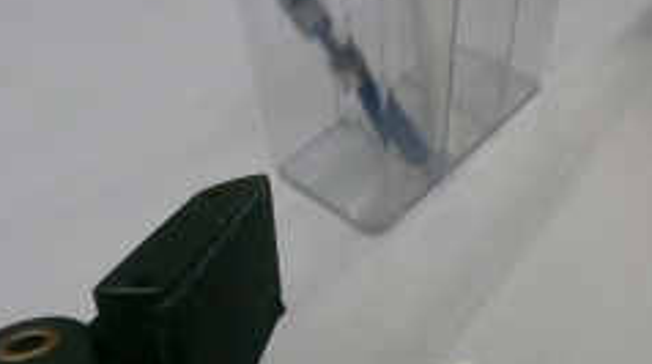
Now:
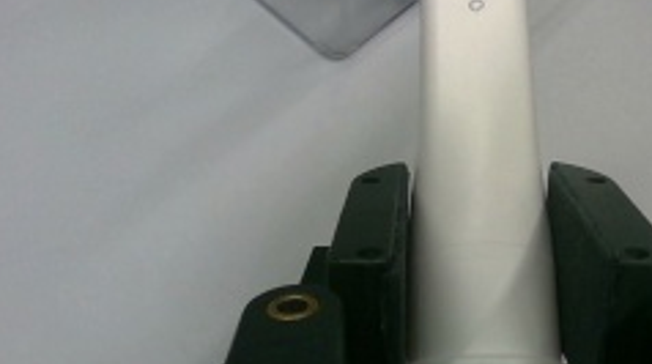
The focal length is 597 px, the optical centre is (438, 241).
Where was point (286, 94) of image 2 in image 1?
[331, 268]
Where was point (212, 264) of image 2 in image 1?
out of view
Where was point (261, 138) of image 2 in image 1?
[312, 311]
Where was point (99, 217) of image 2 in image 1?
out of view
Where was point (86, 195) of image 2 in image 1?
out of view
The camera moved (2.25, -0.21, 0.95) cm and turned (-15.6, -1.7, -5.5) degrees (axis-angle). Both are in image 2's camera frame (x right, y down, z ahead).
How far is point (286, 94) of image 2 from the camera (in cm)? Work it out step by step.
Same point in image 1: (331, 268)
Lens distortion: small
Without the rotation = (331, 268) rotated by (15.6, 1.7, 5.5) degrees = (352, 94)
Parallax in x = 352 − 286 = 66 px
Pixels from centre = 352 − 438 = -86 px
Depth = (focal length × move right − pixels from centre × move ahead) ÷ parallax = (597 × 2.25 − (-86) × 0.95) ÷ 66 = (1343.25 − (-81.7)) ÷ 66 = 1424.95 ÷ 66 = 21.6 cm
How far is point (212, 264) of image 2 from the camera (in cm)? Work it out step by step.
Same point in image 1: out of view, so can't triangulate
Depth by eye ≈ 18.7 cm
